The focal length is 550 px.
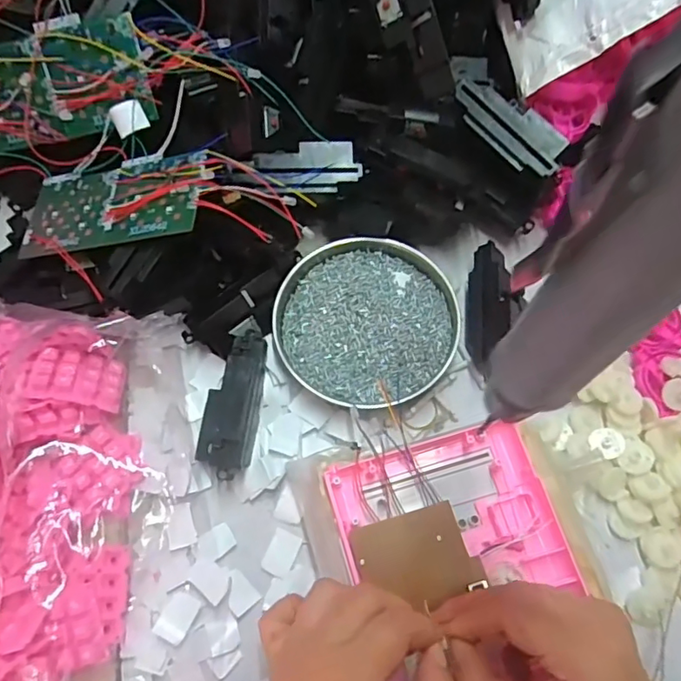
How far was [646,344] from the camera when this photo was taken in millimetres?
421

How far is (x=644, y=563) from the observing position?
0.364m

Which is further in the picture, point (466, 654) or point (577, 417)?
point (577, 417)

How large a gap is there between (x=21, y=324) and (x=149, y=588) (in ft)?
0.710

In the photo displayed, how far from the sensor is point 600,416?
0.405 meters

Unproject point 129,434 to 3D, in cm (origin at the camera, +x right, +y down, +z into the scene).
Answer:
(-15.5, 7.0, 40.2)

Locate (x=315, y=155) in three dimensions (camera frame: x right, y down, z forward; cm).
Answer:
(-1.8, -13.1, 41.1)

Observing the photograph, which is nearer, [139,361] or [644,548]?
[644,548]

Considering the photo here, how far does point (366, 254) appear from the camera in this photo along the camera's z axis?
0.447m

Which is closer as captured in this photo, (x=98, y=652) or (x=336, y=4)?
(x=98, y=652)

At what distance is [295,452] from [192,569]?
105mm

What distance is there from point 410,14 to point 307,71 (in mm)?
83

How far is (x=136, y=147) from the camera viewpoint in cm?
41.9

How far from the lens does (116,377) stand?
1.312 ft

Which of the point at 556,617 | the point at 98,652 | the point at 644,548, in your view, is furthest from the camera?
the point at 644,548

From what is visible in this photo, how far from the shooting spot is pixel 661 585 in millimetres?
355

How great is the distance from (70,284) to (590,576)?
15.96 inches

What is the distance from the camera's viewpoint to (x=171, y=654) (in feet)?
1.140

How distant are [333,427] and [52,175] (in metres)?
0.291

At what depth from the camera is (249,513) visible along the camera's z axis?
0.384 meters

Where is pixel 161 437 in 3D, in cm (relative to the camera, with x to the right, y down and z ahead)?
(-13.3, 7.3, 40.7)

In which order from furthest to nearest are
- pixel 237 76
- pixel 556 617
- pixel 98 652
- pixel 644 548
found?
pixel 237 76
pixel 644 548
pixel 98 652
pixel 556 617

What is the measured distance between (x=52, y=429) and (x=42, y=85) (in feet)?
0.834
